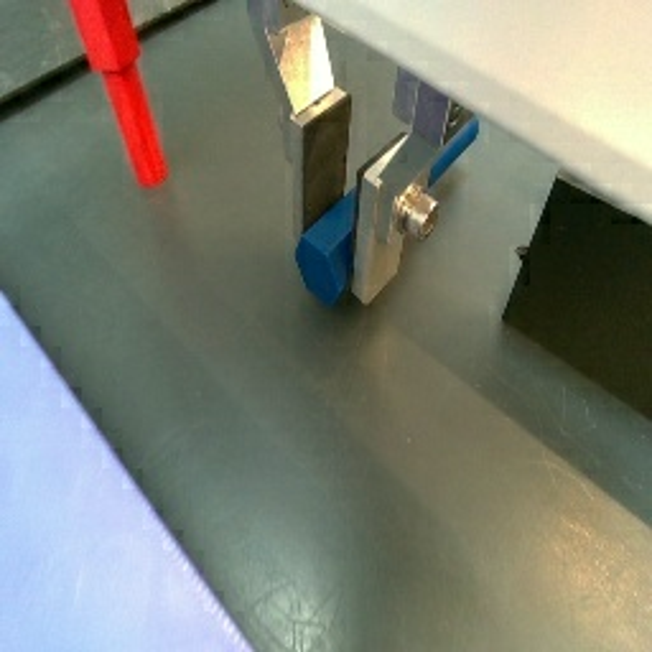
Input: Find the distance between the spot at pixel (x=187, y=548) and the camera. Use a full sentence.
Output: The camera sees the spot at pixel (x=187, y=548) at a depth of 116 mm.
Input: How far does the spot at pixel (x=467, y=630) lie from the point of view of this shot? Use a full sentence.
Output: The distance between the lens and the spot at pixel (x=467, y=630) is 105 mm.
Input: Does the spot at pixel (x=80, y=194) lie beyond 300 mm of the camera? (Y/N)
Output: N
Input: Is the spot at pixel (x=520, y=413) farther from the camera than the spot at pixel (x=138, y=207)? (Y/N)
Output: N
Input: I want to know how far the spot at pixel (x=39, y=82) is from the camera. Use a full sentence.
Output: In camera coordinates, the spot at pixel (x=39, y=82) has a depth of 245 mm.
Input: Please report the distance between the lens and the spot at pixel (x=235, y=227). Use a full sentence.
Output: The spot at pixel (x=235, y=227) appears at a camera distance of 182 mm.
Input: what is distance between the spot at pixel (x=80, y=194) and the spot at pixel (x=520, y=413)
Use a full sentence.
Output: From the spot at pixel (x=80, y=194) to the spot at pixel (x=520, y=413) it is 209 mm.
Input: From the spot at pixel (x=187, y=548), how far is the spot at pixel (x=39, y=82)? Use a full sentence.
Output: The 3D distance between the spot at pixel (x=187, y=548) and the spot at pixel (x=39, y=82) comes to 247 mm.
